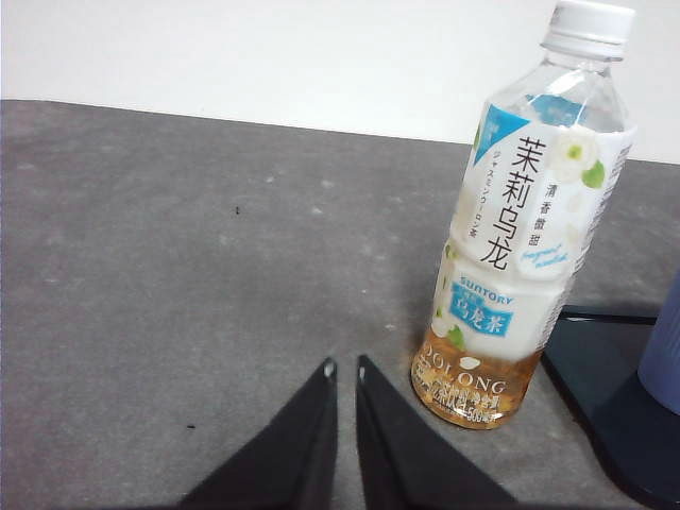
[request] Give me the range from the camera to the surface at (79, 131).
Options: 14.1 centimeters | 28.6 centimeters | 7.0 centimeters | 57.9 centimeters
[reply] 57.9 centimeters
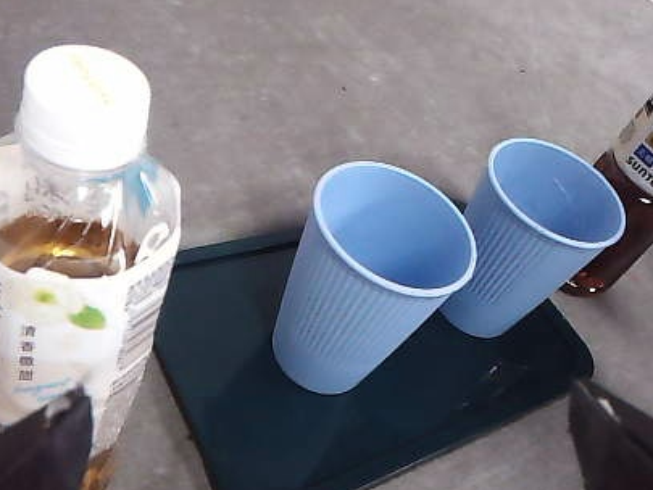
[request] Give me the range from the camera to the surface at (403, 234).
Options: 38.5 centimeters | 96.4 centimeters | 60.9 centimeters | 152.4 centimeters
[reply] 38.5 centimeters
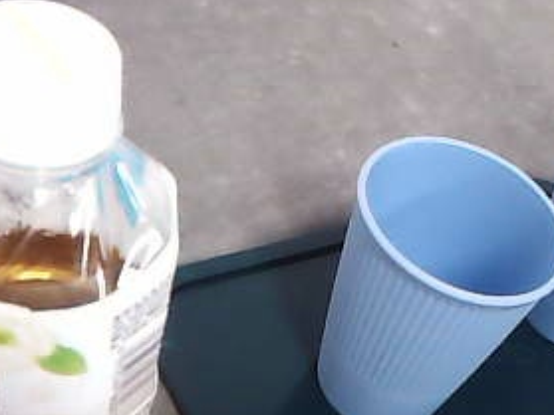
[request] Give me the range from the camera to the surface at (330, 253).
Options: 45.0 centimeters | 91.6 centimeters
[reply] 45.0 centimeters
